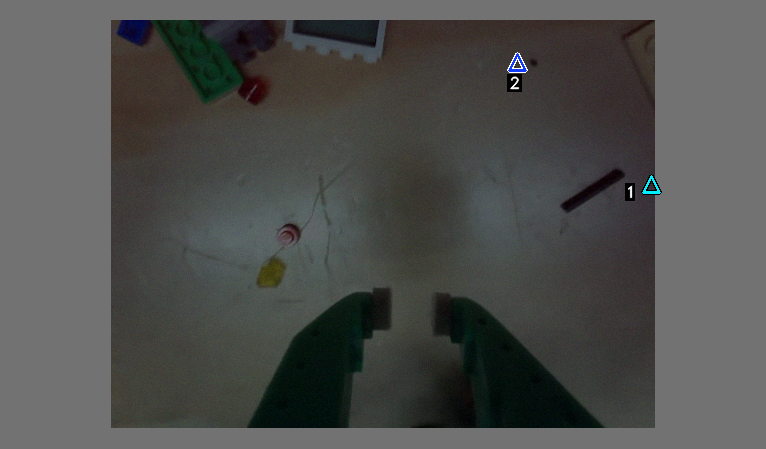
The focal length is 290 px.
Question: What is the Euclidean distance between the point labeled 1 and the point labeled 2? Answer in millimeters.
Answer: 98

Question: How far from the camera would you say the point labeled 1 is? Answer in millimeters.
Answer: 156

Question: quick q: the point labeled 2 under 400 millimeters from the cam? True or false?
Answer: true

